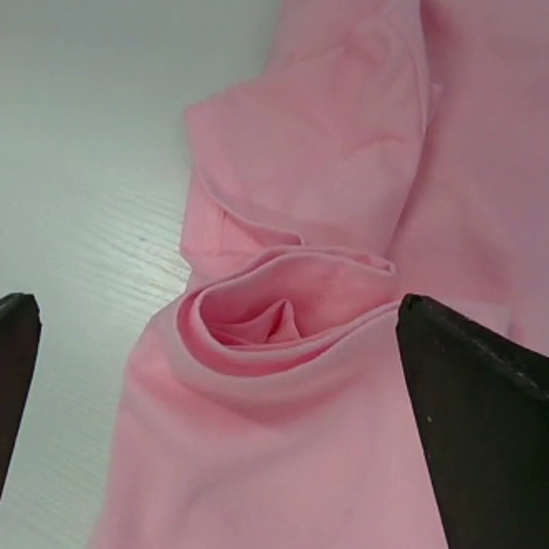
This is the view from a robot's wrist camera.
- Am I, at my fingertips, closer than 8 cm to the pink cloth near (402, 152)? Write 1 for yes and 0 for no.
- 0
